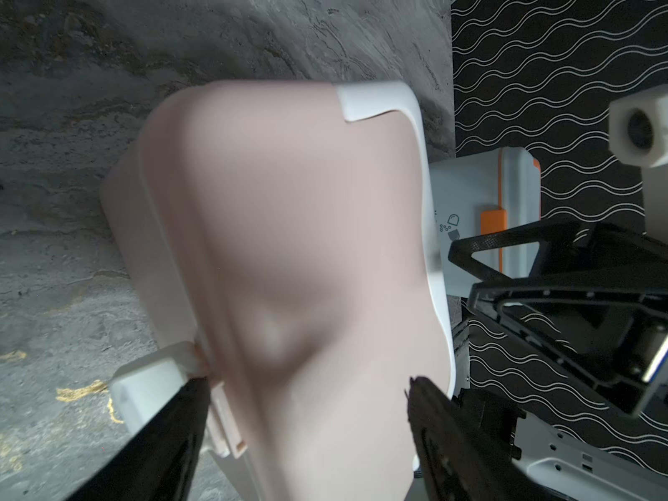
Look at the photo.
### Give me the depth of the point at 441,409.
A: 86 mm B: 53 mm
A

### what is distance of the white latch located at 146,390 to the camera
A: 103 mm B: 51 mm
A

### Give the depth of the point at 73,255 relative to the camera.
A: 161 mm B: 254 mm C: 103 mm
A

